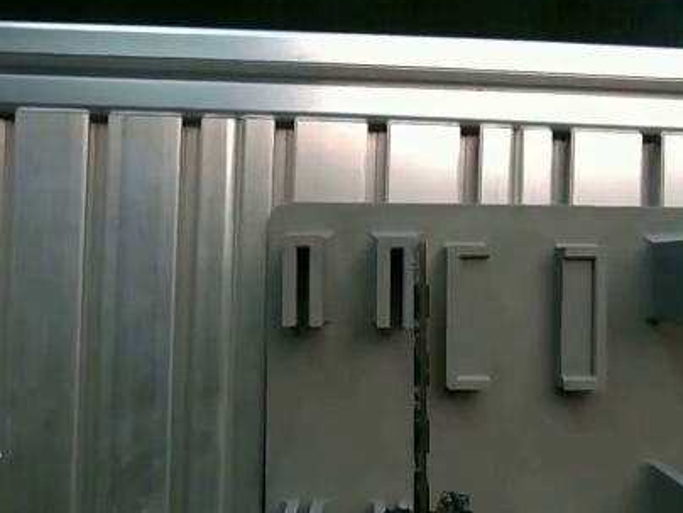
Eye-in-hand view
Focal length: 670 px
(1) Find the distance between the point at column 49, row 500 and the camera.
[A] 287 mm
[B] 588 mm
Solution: [A]
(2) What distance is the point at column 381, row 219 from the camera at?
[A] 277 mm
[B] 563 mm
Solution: [A]
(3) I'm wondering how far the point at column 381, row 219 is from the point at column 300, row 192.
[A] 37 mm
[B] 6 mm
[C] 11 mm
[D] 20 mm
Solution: [A]
